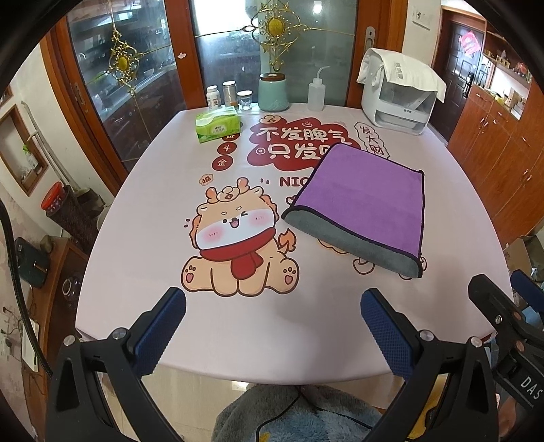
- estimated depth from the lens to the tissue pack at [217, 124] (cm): 54.5
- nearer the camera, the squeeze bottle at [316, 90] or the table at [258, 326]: table
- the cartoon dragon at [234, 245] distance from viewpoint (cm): 38.3
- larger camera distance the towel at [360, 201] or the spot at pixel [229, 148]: spot at pixel [229, 148]
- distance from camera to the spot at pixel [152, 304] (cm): 31.9
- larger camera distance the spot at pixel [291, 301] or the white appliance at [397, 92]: white appliance at [397, 92]
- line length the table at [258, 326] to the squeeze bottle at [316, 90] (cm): 74.2
